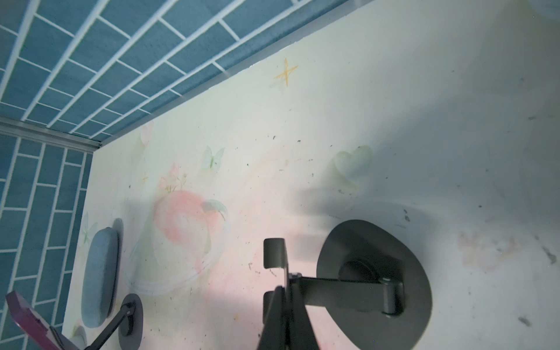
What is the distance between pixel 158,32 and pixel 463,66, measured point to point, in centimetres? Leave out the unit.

34.4

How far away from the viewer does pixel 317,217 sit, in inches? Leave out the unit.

7.5

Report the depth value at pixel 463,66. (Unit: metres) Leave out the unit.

0.149

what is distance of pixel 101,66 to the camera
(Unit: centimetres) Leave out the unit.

32.4

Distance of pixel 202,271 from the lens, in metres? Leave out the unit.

0.259

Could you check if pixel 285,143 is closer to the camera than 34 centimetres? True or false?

true

